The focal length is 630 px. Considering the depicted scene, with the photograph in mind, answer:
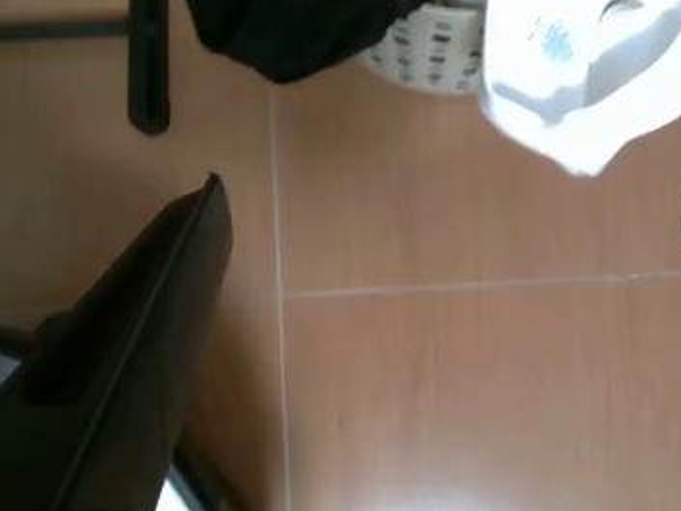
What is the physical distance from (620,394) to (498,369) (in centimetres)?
14.6

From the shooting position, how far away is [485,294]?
0.726 m

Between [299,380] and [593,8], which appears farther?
[299,380]

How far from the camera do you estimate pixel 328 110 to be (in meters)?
0.755

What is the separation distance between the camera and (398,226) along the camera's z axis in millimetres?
740

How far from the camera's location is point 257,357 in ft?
2.452

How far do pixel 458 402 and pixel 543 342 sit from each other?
0.398ft

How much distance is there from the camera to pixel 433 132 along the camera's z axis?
29.21 inches

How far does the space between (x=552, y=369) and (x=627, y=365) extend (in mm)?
90

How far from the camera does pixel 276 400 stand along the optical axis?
74.2 centimetres

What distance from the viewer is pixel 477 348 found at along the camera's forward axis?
724mm

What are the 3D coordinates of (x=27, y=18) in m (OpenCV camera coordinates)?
(-0.376, -0.289, 0.797)

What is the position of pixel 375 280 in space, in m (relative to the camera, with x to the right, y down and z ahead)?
(0.043, 0.030, 0.739)

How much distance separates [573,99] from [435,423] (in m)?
0.444

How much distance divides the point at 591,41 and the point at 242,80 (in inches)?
18.75

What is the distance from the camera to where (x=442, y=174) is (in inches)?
29.06

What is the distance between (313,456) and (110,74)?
51.3 centimetres

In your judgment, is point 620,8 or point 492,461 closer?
point 620,8

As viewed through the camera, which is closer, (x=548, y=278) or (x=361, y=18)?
(x=361, y=18)

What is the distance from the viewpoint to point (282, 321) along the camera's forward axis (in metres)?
0.747

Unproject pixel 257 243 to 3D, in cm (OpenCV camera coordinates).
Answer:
(-9.4, -1.4, 75.4)
